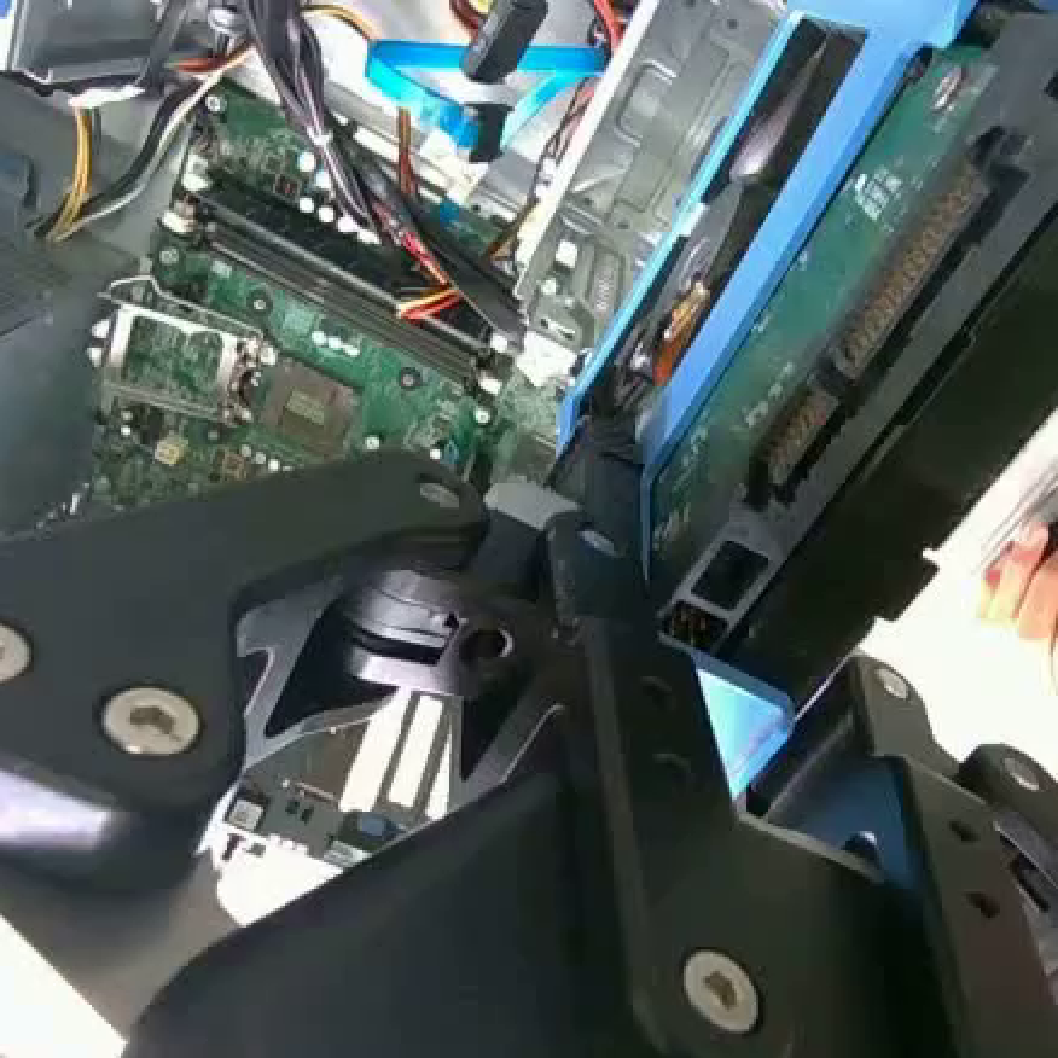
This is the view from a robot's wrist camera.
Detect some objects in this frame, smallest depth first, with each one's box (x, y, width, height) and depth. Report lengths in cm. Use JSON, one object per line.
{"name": "green motherboard", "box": [650, 48, 345, 544], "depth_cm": 10.9}
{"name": "green motherboard", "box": [89, 89, 469, 421], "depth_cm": 46.1}

